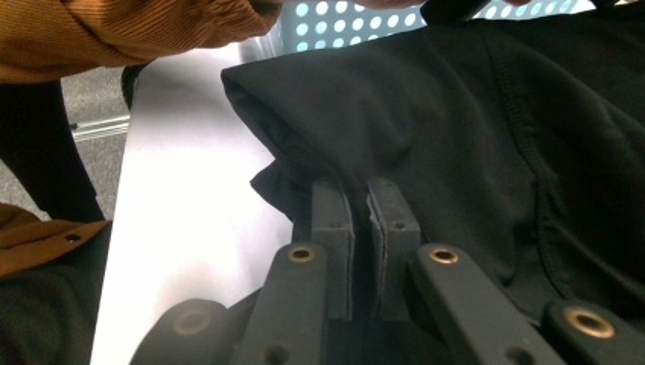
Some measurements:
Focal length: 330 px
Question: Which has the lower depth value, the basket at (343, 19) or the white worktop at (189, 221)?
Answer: white worktop

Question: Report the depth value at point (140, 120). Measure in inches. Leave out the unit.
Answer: 10.0

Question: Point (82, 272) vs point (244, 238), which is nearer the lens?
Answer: point (244, 238)

